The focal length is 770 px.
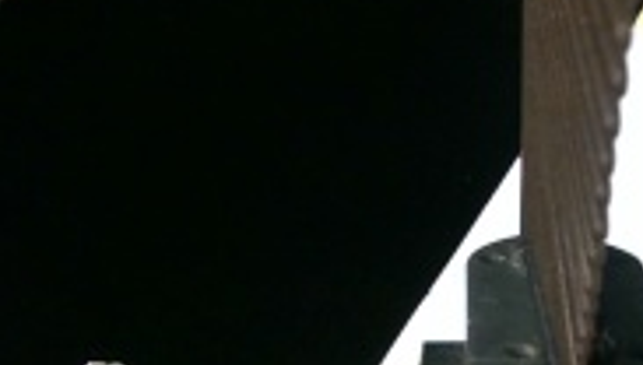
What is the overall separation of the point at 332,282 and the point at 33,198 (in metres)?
0.417

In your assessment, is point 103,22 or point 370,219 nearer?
point 103,22

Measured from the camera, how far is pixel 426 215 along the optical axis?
123.4 cm

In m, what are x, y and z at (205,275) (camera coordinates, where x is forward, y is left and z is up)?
(1.137, 0.158, -0.135)

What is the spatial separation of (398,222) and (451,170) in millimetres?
125

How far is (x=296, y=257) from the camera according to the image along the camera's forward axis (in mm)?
1173

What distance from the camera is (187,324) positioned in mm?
1138

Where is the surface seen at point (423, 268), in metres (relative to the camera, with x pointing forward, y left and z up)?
(1.242, -0.168, -0.141)

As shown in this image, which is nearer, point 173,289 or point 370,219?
point 173,289

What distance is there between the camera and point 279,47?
1.131 m

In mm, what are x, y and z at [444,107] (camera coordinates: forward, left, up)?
(1228, -199, 121)

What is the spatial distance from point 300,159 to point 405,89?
0.200 meters

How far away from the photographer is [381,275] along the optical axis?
121.8 centimetres

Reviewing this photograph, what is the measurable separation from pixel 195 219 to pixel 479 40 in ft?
1.729

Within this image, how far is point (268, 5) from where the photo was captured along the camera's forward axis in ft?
3.677

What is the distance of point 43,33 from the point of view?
3.430 ft

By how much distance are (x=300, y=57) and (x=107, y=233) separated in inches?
14.04

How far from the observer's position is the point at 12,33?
1.036m

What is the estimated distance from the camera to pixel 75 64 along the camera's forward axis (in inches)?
41.70

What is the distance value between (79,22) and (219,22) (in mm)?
171
